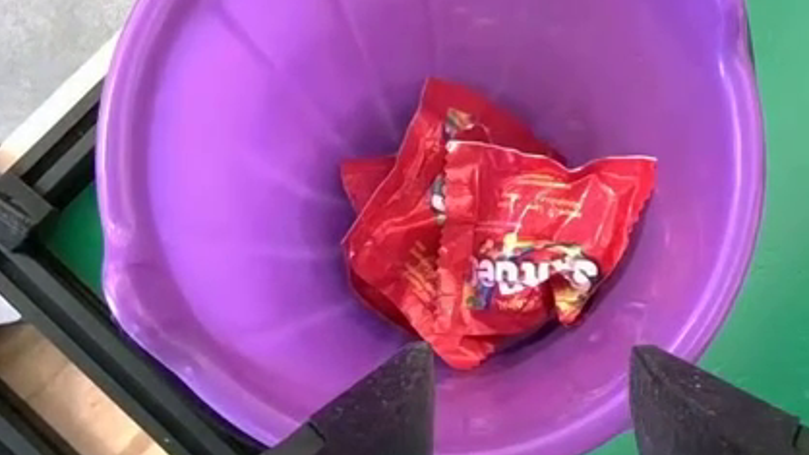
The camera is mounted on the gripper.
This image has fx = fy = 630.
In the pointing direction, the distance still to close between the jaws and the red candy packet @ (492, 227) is 118 mm.
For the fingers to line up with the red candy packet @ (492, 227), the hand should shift 5 mm left.
